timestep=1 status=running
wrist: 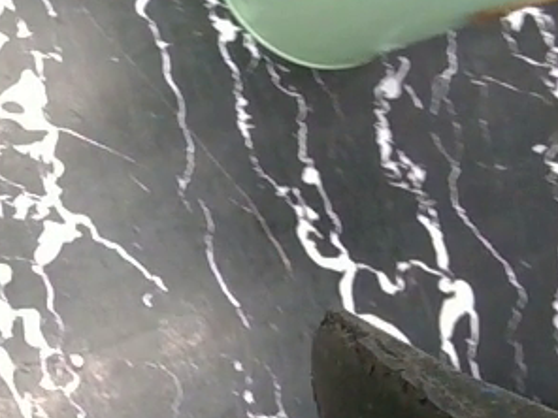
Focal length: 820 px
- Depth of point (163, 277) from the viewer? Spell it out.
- three hundred ten millimetres
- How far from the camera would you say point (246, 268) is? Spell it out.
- three hundred twenty-nine millimetres
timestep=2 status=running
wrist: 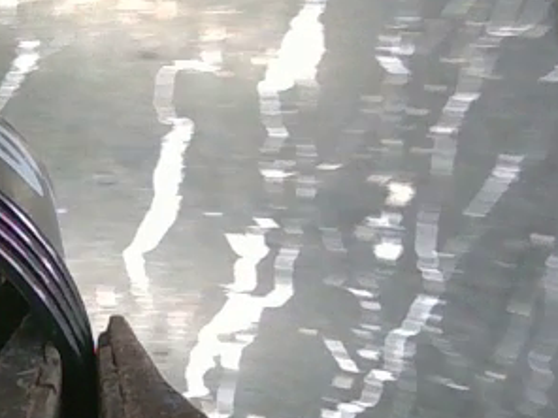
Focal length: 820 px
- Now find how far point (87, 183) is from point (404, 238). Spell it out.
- one hundred twenty-five millimetres
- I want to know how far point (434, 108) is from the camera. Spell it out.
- three hundred nineteen millimetres
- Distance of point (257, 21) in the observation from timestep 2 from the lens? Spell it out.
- two hundred eighty-two millimetres
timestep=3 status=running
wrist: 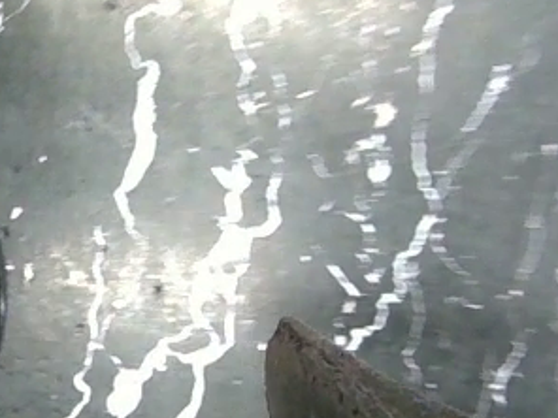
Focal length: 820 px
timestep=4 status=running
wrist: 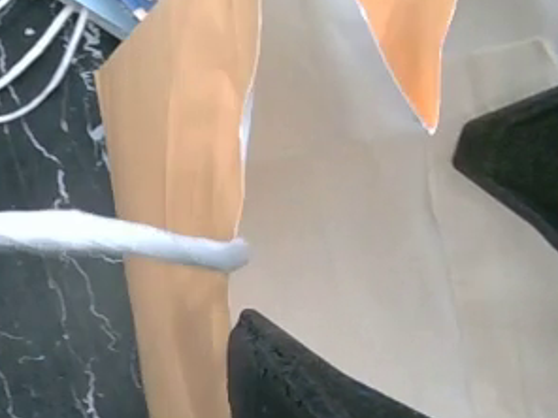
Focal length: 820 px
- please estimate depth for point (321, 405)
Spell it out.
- one hundred millimetres
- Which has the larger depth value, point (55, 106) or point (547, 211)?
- point (55, 106)
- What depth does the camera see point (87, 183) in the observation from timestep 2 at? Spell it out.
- two hundred seventy millimetres
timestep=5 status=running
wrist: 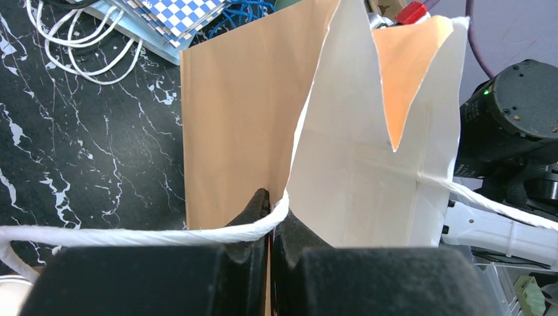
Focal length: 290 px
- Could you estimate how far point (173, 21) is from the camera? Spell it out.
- three hundred seventy-one millimetres
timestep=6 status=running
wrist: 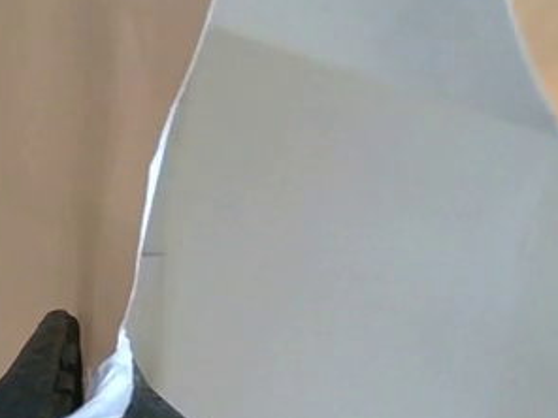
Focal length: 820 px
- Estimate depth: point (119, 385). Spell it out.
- one hundred millimetres
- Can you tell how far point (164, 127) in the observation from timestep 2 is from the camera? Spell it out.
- two hundred seventy-seven millimetres
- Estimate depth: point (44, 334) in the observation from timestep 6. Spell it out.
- one hundred twenty-three millimetres
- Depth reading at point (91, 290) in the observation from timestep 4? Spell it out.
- four hundred thirty-three millimetres
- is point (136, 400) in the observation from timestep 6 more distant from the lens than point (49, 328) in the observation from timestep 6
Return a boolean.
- false
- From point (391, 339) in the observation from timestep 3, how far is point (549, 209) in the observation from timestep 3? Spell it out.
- eighty-one millimetres
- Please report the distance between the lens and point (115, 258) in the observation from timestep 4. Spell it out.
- four hundred thirty-six millimetres
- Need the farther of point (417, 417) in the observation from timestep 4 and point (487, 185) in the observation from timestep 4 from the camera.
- point (487, 185) in the observation from timestep 4
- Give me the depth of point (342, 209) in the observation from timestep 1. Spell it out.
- three hundred fifty-four millimetres
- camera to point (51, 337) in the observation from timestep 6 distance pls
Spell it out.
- one hundred nineteen millimetres
